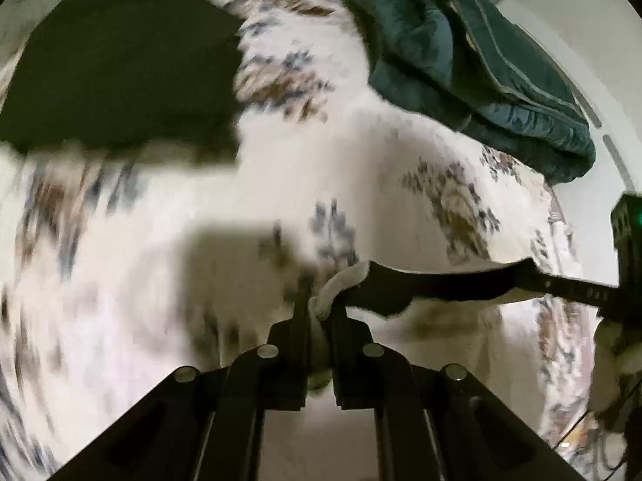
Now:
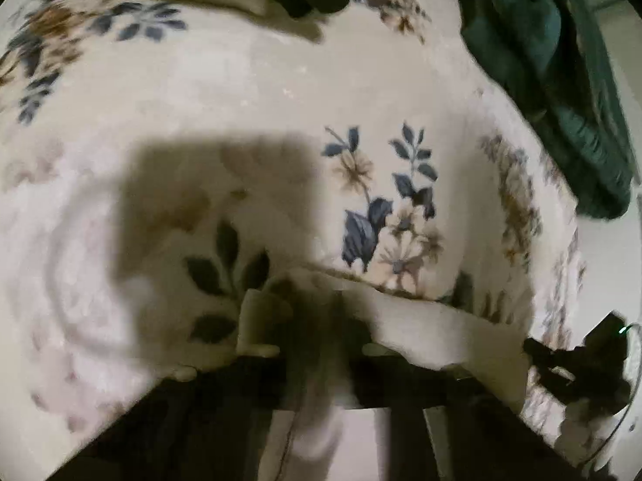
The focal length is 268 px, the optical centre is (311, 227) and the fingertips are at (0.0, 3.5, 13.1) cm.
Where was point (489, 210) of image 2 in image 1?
[424, 235]
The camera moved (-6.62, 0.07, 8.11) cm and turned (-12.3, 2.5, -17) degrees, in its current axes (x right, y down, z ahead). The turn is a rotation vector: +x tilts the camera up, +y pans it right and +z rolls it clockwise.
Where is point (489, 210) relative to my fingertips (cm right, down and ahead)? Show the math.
Same point in image 1: (424, 235)
Lens distortion: too large to triangulate
Depth: about 24.7 cm
Right of the camera: about 19.5 cm
Down from the camera: about -1.9 cm
From the fingertips = (right, down, depth) - fingertips = (19.5, -1.9, 24.7) - (0.0, 3.5, 13.1) = (19.5, -5.4, 11.6) cm
Between the fingers? no
